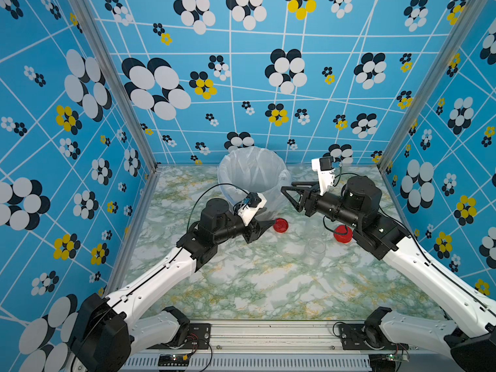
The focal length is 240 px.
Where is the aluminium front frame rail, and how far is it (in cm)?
(233, 347), 74.1 cm
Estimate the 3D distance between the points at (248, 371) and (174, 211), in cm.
64.7
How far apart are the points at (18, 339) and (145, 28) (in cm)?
94.3
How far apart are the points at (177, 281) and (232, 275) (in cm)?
38.5
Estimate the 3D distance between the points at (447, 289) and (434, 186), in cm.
63.1
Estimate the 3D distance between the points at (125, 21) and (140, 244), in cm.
79.1
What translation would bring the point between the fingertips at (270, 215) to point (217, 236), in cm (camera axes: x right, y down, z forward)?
-14.6, 4.2, -11.0
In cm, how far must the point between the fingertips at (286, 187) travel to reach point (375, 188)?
22.9
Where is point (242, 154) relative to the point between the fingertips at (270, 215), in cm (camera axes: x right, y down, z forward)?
-9.3, -20.9, 18.0
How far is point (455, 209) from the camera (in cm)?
81.8
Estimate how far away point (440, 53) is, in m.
0.84
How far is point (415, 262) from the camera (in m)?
0.46
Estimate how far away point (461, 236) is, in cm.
79.4
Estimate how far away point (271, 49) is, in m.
0.85
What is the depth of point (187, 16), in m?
0.77
